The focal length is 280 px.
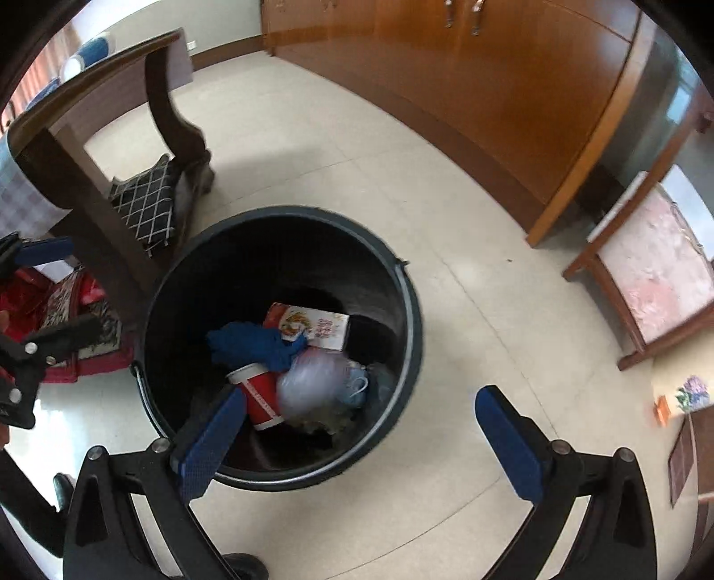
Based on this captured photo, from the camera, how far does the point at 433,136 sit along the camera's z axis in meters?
0.688

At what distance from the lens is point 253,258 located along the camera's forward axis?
279mm

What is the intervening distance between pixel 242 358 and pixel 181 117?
0.595 m

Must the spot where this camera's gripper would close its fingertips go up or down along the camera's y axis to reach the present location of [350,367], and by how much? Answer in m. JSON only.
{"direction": "down", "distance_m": 0.037}

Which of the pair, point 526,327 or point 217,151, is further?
point 217,151

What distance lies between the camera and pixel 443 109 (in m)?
0.578

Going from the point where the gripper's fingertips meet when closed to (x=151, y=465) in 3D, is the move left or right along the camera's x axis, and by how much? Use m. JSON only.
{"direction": "left", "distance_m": 0.060}

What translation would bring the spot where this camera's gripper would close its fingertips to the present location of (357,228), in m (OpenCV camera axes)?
(-0.004, -0.104, 0.099)

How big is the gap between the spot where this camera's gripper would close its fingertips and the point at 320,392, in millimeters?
167

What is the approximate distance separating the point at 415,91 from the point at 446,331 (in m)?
0.707

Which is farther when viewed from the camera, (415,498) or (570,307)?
(570,307)

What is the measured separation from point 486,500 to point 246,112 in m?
1.373

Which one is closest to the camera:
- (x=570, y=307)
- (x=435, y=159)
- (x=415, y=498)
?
(x=415, y=498)

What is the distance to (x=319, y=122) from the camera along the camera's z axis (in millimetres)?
763

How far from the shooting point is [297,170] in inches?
24.79

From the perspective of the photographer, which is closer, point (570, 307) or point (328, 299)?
point (328, 299)

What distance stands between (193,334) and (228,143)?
0.771 m

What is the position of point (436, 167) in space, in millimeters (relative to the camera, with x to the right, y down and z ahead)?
(210, -383, 662)

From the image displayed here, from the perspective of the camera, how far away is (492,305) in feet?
1.577

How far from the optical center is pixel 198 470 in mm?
63

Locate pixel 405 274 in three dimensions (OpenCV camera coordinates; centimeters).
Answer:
(3.6, -2.5, 21.0)

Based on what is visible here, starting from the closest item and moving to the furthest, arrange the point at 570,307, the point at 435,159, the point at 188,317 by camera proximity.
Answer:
the point at 188,317
the point at 570,307
the point at 435,159

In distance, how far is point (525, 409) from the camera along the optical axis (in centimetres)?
39.4

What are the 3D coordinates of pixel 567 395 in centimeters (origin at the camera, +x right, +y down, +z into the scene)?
(40.7, 17.4, 40.3)

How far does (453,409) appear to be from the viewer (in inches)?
15.55

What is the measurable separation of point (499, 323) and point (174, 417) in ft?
1.672

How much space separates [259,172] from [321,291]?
19.09 inches
